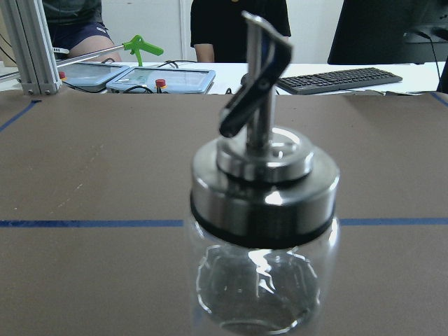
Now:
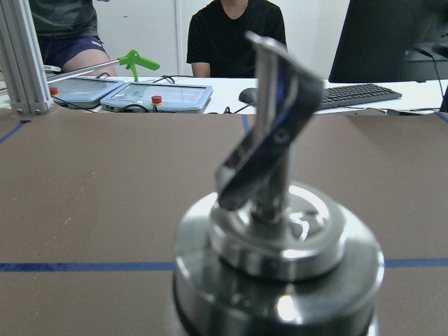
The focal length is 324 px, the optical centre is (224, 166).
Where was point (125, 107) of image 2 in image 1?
[130, 89]
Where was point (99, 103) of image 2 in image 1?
[105, 87]
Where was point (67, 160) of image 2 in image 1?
[77, 135]
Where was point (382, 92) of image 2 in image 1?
[382, 75]
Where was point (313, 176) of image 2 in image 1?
hidden
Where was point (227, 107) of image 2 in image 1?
[229, 88]
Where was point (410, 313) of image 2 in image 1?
[387, 262]
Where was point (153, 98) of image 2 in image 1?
[157, 81]
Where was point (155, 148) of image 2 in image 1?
[159, 125]
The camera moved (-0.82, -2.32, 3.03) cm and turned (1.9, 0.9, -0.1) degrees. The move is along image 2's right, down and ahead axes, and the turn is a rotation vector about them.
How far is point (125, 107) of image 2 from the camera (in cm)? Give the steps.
In image 1: (130, 89)
Lens distortion: small
With the camera's turn undone = (130, 89) rotated by (-1.9, -0.9, 0.1) degrees = (125, 100)
Parallax in y = 100 - 107 = -7 px, too small to triangulate
Depth by eye: about 88.8 cm
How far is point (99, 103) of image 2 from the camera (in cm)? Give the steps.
In image 1: (105, 87)
Lens distortion: small
With the camera's turn undone = (105, 87) rotated by (-1.9, -0.9, 0.1) degrees = (100, 98)
Parallax in y = 98 - 103 = -5 px, too small to triangulate
Depth by eye: about 97.8 cm
